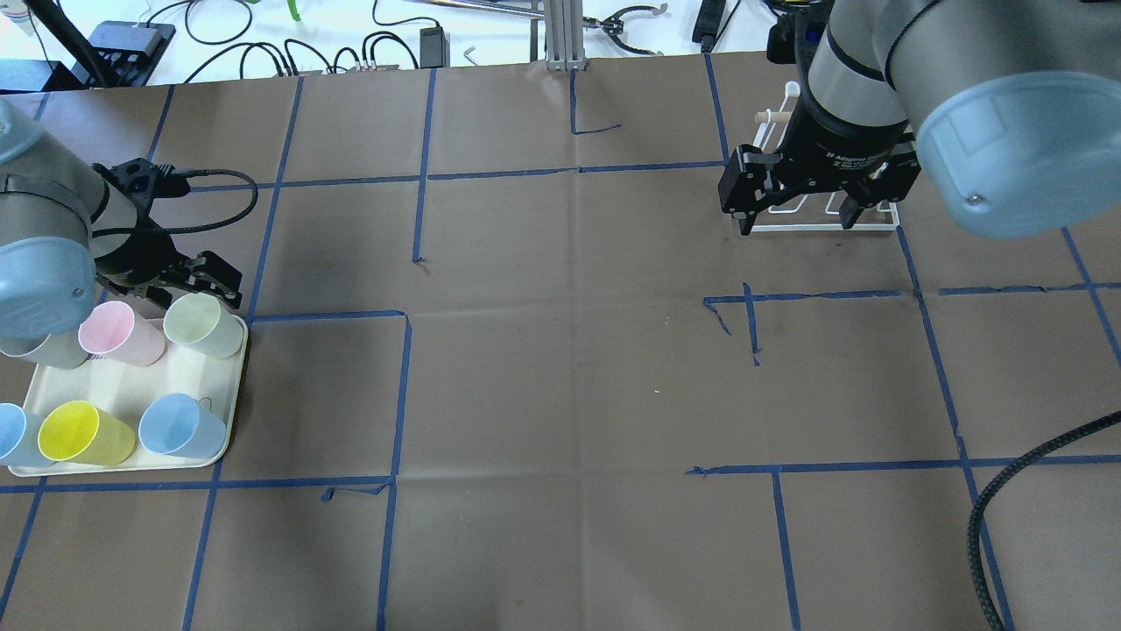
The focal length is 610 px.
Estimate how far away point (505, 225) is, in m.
0.946
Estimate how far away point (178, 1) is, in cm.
131.2
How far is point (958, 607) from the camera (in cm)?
71.0
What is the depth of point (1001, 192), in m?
0.253
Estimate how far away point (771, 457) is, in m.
0.782
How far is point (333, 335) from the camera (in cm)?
89.0
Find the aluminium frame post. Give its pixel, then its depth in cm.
(565, 51), 103.2 cm
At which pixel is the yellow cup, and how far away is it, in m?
(78, 431), 0.807 m
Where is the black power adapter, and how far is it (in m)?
(433, 42), 1.217 m
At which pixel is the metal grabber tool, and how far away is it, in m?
(613, 24), 1.206 m
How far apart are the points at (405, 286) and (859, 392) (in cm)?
65.2
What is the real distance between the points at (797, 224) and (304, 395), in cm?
75.6
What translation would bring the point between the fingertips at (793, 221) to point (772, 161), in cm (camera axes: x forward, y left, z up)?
-9.0, 5.0, 3.3
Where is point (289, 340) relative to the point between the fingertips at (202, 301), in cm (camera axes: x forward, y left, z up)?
12.3, -5.4, -5.4
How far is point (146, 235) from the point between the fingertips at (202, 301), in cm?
15.4
